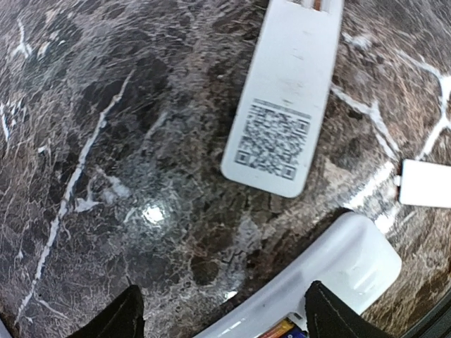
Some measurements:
### Where is the long white remote at (273,139) vertically relative to where my hand is pointing, in the wrist camera image?
1. up by 2 inches
2. down by 2 inches
1

### need to line the fingers up with the long white remote at (273,139), which way, left or right?
1. left
2. right
2

### How far in front of the end effector tip, along its axis, is the long white remote at (273,139)?
1. 1 inch
2. 2 inches
1

